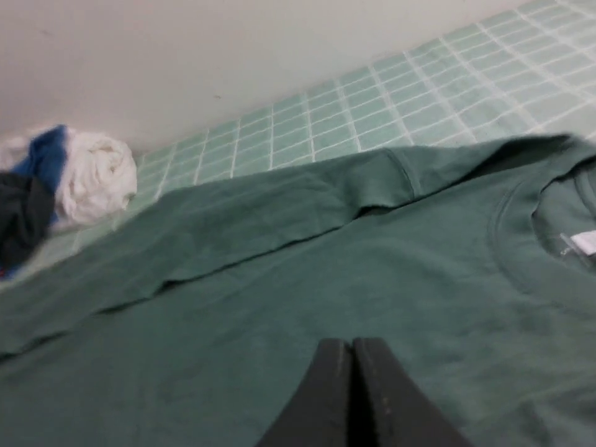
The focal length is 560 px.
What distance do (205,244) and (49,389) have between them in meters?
0.17

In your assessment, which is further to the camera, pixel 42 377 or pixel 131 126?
pixel 131 126

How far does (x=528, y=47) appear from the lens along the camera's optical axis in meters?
0.60

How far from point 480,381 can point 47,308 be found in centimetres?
41.7

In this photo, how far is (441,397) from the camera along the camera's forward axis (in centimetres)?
28.1

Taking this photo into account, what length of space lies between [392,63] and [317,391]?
2.235 feet

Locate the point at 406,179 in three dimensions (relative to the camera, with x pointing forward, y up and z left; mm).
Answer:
(438, 34, -85)

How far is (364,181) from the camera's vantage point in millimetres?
458

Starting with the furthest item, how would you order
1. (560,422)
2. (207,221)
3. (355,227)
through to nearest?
(207,221), (355,227), (560,422)

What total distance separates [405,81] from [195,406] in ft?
1.47

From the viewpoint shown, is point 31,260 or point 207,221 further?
point 31,260

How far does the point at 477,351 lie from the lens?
29.5 centimetres

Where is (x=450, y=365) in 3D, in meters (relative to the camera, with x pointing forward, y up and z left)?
(0.295, -0.076, -0.081)

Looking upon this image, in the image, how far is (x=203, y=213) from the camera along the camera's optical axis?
1.746 ft

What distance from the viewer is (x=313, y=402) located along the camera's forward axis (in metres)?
0.09

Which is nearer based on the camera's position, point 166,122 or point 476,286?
point 476,286

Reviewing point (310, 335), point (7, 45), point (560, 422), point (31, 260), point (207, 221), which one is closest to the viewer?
point (560, 422)

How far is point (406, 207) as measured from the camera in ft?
1.42

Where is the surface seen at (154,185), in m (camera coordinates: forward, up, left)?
(0.697, 0.046, 0.174)

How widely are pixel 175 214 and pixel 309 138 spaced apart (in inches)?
6.57

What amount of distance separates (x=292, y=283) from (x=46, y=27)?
0.51m

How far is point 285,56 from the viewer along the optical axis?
0.74 m

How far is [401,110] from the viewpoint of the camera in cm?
58.7
